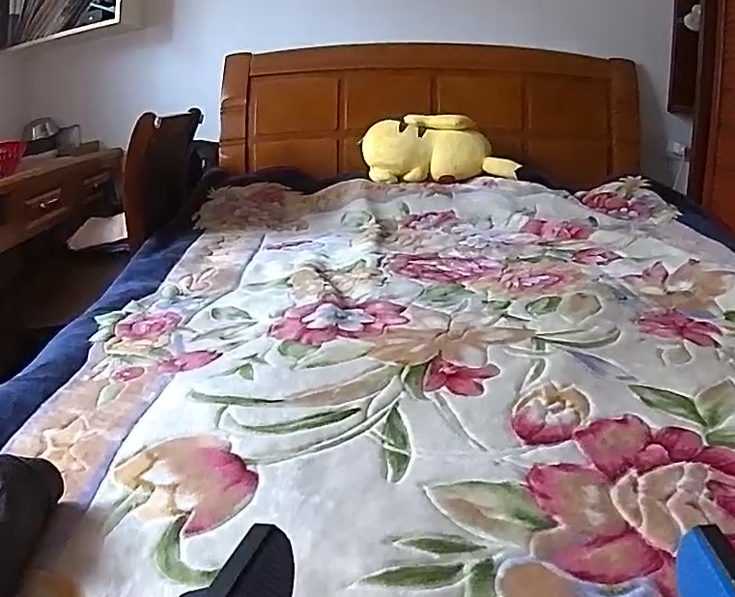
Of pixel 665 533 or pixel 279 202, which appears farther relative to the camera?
pixel 279 202

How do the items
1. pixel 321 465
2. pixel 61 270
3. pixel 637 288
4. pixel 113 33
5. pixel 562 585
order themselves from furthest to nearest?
1. pixel 113 33
2. pixel 61 270
3. pixel 637 288
4. pixel 321 465
5. pixel 562 585

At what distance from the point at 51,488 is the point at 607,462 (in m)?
0.51

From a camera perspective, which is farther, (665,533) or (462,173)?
(462,173)

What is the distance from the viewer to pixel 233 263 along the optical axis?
3.803ft

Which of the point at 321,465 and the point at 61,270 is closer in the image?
the point at 321,465

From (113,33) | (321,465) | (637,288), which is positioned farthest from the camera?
(113,33)

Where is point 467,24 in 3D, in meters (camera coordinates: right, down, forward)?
(0.297, -0.931, 1.843)

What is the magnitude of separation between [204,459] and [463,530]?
0.26 meters

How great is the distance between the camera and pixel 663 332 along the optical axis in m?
0.75

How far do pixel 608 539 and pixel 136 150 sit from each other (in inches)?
45.78

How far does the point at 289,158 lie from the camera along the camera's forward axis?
1.87 metres

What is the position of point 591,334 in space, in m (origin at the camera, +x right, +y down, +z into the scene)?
(0.300, 0.045, 0.762)

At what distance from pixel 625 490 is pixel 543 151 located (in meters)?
1.58

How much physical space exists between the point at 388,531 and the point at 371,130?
4.666 feet

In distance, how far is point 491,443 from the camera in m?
0.54

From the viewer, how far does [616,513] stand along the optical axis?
426 millimetres

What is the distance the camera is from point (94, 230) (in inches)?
61.46

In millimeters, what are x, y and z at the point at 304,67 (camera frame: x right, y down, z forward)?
(-227, -755, 1846)

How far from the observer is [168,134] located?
52.83 inches

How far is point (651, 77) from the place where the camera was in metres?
1.85

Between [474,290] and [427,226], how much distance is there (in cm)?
44.9

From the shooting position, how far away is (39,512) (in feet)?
1.41
